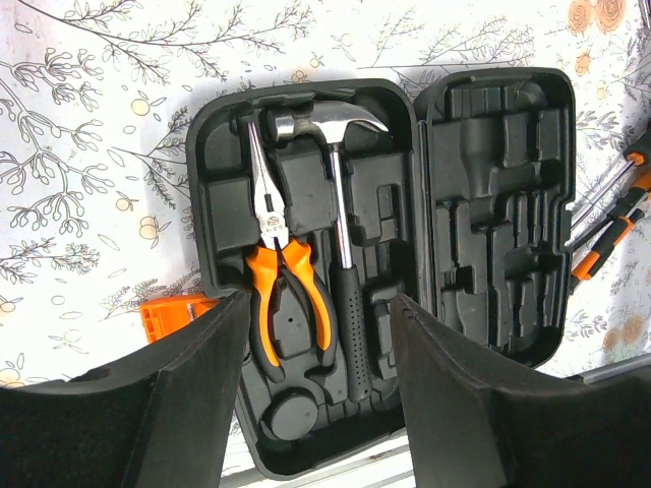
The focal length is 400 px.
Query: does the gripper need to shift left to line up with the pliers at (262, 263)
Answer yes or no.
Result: Yes.
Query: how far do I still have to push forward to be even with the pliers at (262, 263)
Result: The remaining forward travel before the fingers are even with the pliers at (262, 263) is 2.5 inches.
